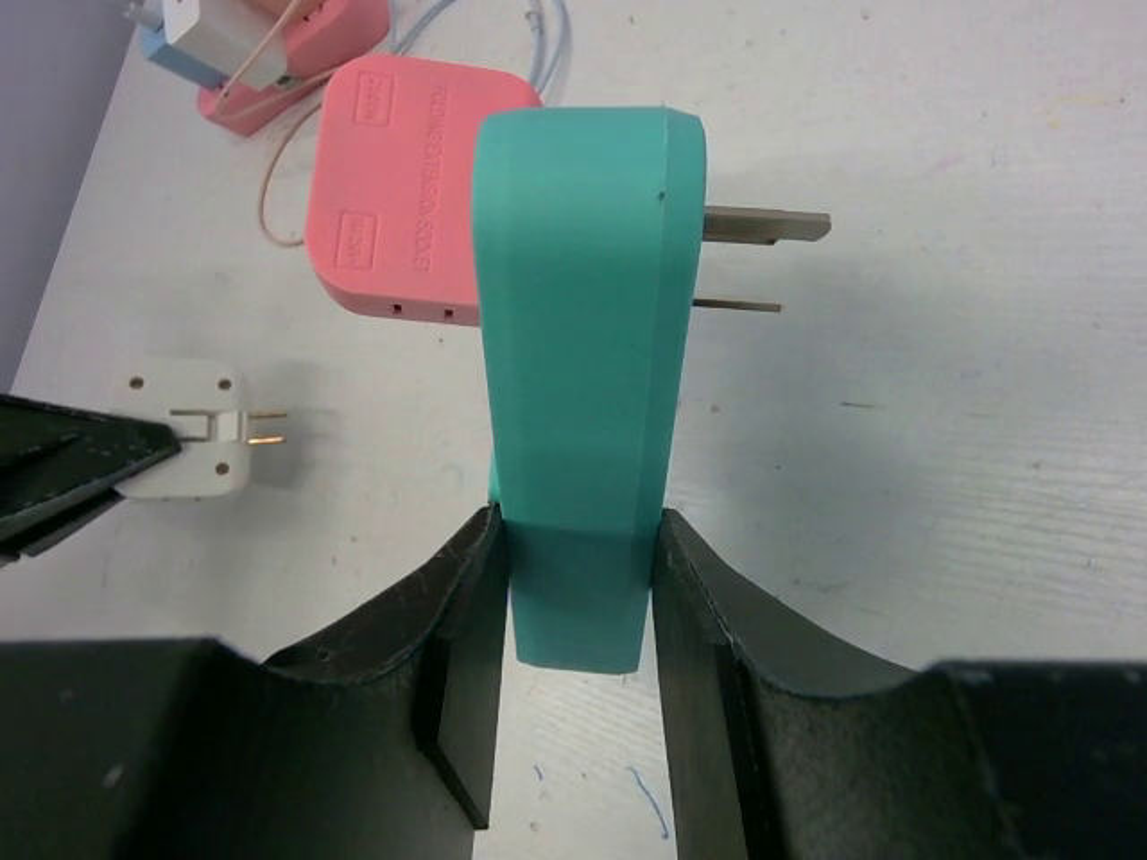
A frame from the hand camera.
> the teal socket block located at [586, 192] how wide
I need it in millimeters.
About 30 millimetres.
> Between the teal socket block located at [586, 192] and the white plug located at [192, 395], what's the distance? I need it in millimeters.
Approximately 290 millimetres.
